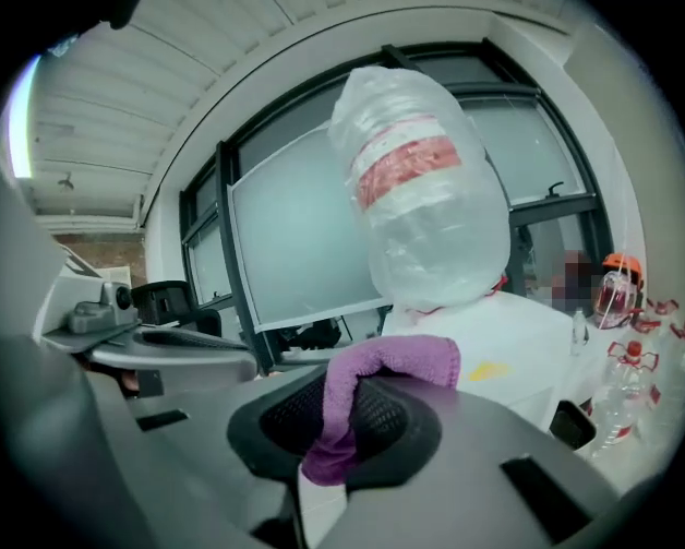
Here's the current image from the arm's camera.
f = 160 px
**Question:** Compare the surface at (247, 152) with the surface at (346, 249): which one is closer to the camera?
**Answer:** surface at (346, 249)

**Question:** Let me know the depth of the bottle seen at (423, 204). Use cm. A rough figure will do. Number only.
**Answer:** 19

**Question:** Give the pixel coordinates of the purple cloth.
**Answer:** (398, 357)

**Question:** What depth would a depth sensor at the camera report for the surface at (215, 269)? Use cm. A rough figure will do. Number only.
**Answer:** 128

